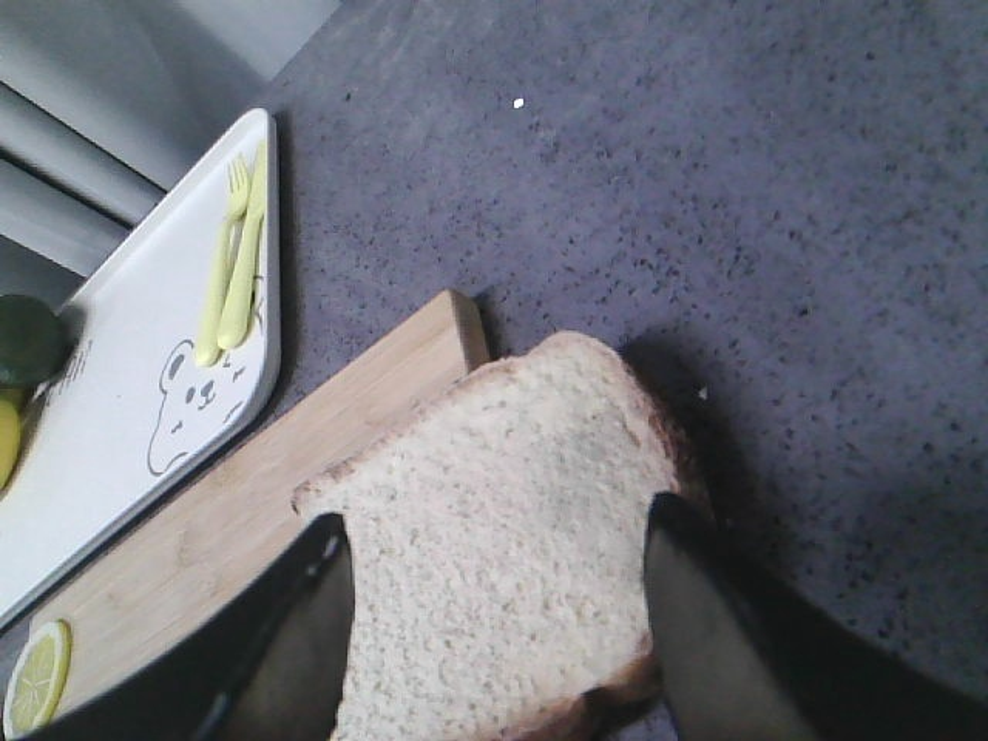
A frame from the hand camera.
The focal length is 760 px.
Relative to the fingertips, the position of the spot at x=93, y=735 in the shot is lower.
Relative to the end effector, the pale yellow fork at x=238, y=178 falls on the left.
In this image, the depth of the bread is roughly 20.7 cm.
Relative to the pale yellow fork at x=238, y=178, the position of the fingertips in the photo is lower.
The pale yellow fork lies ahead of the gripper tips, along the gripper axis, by 40.9 cm.
